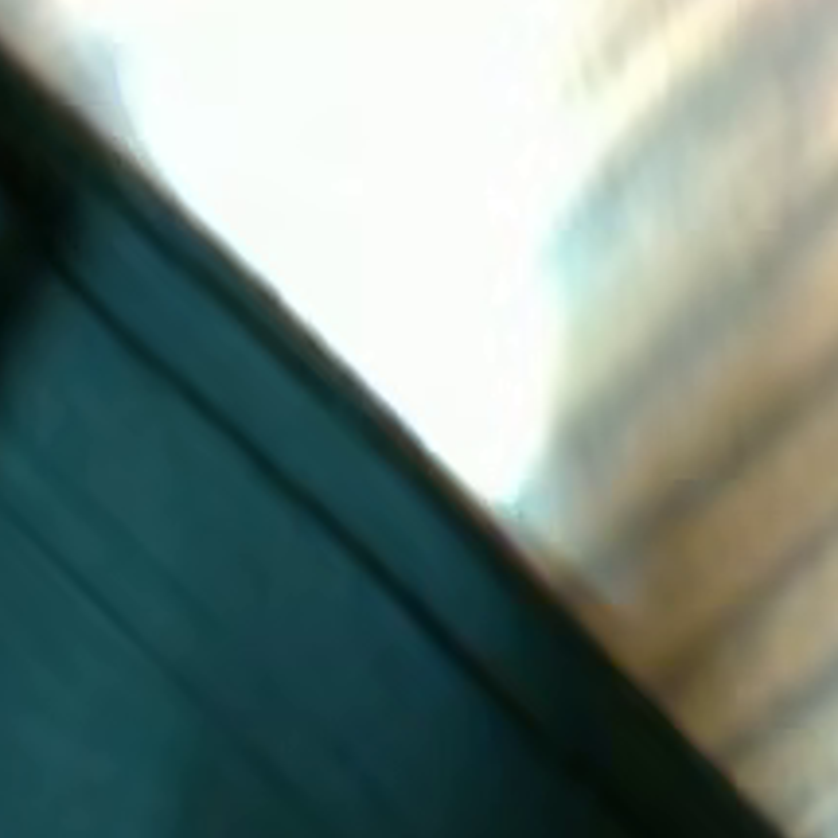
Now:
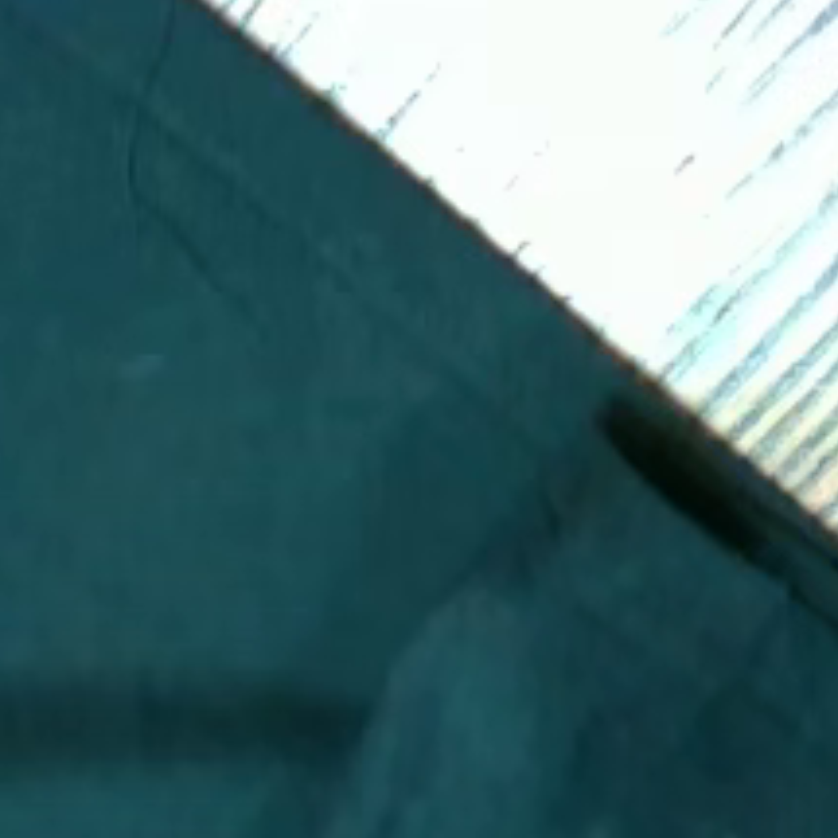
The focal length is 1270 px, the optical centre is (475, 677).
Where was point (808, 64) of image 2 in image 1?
out of view
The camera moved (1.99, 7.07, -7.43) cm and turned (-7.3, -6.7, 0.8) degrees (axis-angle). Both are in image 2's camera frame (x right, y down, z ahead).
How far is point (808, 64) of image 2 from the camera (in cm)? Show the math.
Match in image 1: out of view, so can't triangulate
Depth by eye ≈ 17.0 cm
